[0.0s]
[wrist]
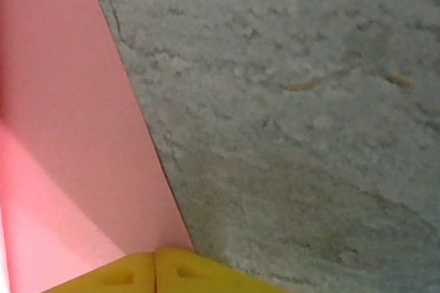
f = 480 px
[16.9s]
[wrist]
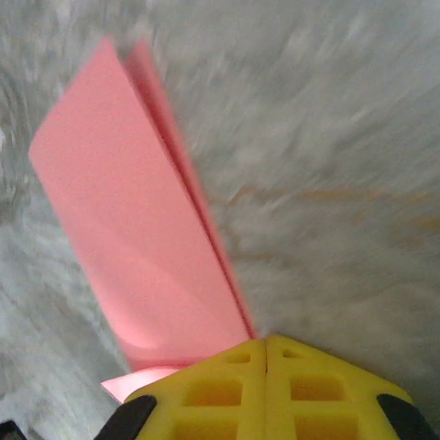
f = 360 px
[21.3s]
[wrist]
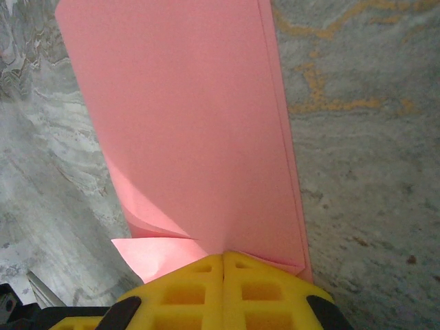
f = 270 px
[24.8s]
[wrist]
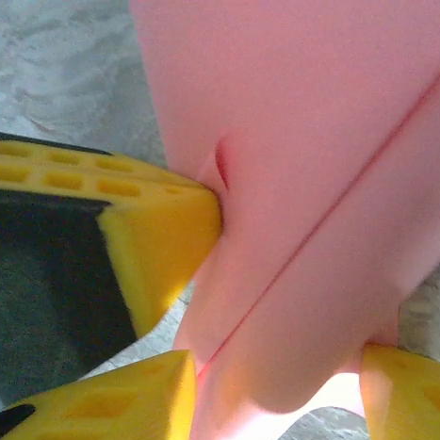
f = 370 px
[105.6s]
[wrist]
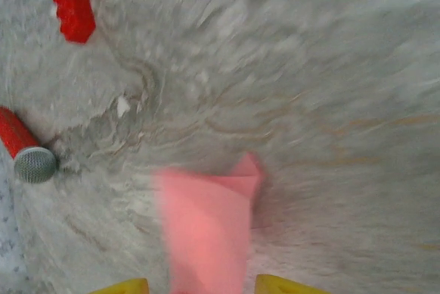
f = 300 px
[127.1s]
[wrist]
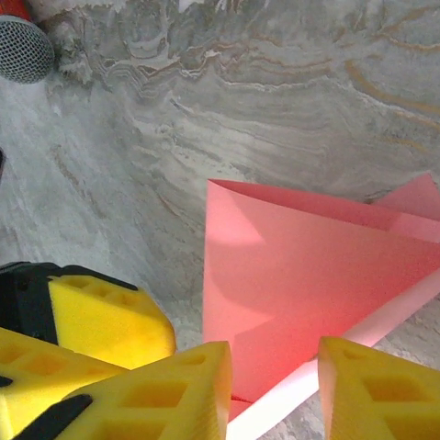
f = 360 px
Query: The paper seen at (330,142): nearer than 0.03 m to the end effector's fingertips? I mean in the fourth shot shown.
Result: no
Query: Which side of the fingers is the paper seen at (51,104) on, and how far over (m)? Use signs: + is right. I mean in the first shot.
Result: -0.021
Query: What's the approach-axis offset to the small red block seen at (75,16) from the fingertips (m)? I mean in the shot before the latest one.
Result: 0.242
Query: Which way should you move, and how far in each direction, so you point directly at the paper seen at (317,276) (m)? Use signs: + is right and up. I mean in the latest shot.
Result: [0.014, 0.007]
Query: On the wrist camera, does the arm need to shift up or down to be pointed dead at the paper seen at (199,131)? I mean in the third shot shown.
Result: up
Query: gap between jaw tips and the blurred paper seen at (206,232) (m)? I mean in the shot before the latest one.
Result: 0.119
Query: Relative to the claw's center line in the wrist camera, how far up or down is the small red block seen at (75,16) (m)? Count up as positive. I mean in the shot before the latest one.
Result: 0.093
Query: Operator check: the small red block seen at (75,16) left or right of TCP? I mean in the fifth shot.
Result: left
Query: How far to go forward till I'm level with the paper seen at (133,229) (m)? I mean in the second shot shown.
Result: 0.043
